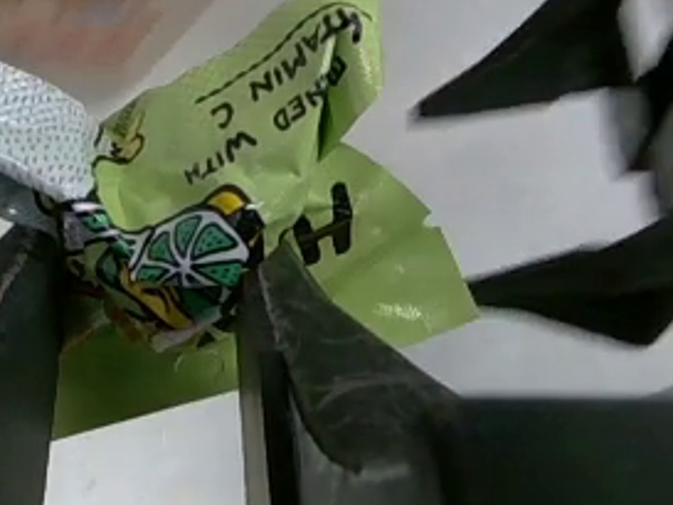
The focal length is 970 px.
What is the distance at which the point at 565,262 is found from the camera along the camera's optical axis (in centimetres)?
35.8

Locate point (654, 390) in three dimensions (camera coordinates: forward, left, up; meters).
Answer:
(0.633, -0.189, -0.081)

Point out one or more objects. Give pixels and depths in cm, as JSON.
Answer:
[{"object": "small green packet", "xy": [255, 176], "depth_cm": 14.2}]

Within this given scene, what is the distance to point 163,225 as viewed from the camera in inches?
5.35

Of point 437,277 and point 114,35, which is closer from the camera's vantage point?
point 437,277

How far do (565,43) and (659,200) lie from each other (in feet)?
0.222

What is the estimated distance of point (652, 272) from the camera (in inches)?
12.97

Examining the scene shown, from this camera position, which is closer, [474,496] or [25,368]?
[474,496]

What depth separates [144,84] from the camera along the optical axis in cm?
47.3

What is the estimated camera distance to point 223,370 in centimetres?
14.9

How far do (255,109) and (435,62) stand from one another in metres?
0.458

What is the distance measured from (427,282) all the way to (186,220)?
5.1 centimetres

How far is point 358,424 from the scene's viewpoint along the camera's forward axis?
0.251ft

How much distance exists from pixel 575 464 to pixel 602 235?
0.619 meters

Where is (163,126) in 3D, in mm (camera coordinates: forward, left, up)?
(144, 26, 19)

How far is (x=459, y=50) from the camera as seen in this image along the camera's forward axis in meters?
0.598

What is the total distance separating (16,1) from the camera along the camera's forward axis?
1.095ft

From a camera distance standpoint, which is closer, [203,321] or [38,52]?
[203,321]
